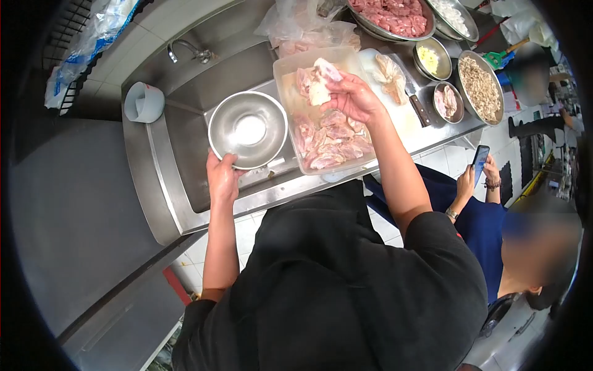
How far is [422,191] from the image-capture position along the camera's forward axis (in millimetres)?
337

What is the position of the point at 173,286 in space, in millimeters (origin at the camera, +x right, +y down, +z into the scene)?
(-1406, 1190, 1511)

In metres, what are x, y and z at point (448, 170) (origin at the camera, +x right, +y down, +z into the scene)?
(1.329, -0.074, 1.316)

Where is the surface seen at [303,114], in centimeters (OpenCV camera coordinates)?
(1.2, -18.7, 53.0)

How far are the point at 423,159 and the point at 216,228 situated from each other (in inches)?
62.70

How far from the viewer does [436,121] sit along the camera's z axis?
1.785ft

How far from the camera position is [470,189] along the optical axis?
0.408 meters

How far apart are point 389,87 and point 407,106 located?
0.305ft

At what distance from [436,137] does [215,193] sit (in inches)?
28.85

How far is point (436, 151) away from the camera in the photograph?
1.366 metres

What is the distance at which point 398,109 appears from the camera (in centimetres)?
54.7

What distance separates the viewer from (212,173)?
36.2 centimetres

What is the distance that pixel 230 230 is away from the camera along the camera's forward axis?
39.1cm

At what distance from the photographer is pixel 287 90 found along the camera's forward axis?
537 mm

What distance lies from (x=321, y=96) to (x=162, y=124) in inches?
25.73

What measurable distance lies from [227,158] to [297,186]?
291 mm

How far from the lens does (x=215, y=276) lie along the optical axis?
0.352 metres
